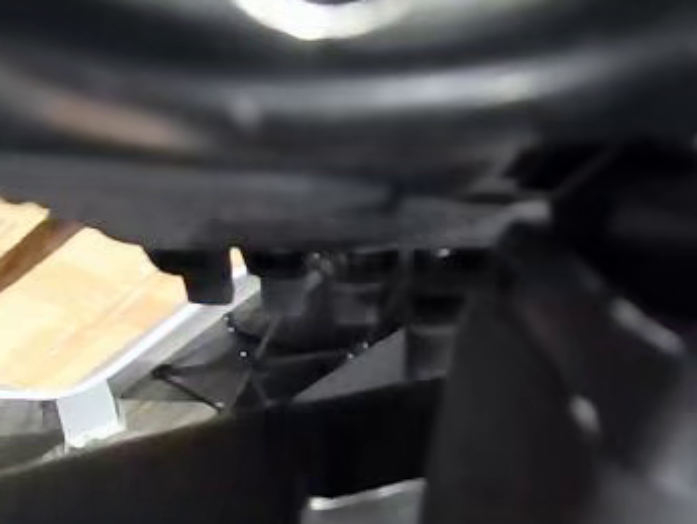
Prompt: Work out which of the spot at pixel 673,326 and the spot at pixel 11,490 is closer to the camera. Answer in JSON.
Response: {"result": "spot at pixel 673,326"}

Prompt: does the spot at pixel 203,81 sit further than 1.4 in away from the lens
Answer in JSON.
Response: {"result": true}

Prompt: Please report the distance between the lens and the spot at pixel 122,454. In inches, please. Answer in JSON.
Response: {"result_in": 5.3}

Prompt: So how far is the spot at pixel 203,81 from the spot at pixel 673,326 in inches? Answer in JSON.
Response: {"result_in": 1.5}

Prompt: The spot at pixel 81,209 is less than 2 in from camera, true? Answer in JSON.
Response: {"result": false}

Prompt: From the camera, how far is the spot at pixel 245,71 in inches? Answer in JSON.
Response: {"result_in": 1.9}

